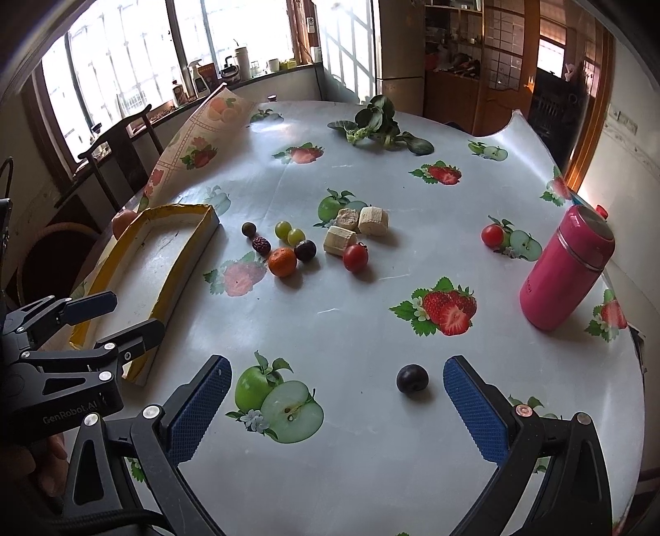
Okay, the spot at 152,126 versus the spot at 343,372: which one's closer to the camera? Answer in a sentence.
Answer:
Measured from the camera, the closer of the spot at 152,126 and the spot at 343,372 is the spot at 343,372.
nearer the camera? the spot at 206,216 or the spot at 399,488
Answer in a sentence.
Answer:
Of the spot at 206,216 and the spot at 399,488, the camera is closer to the spot at 399,488.
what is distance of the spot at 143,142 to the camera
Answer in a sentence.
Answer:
From the viewpoint of this photo, the spot at 143,142 is 0.880 metres away.
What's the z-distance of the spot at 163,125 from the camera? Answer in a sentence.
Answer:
The camera is separated from the spot at 163,125 by 0.920 metres.
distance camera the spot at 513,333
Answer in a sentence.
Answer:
In camera coordinates, the spot at 513,333 has a depth of 0.221 metres.
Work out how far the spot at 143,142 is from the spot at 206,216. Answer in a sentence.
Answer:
Going straight from the spot at 143,142 to the spot at 206,216 covers 1.157 metres.
